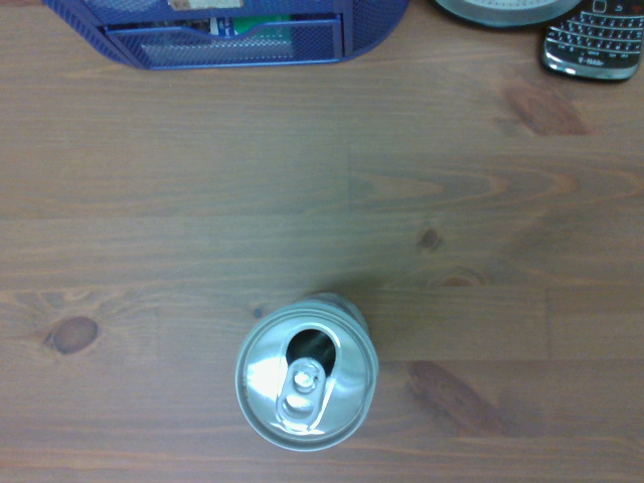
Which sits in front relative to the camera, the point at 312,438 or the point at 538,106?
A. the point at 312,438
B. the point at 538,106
A
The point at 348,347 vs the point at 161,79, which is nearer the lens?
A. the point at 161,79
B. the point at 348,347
B
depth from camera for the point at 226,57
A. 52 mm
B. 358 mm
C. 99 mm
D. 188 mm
B
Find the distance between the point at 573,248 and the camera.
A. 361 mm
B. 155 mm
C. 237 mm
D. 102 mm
A
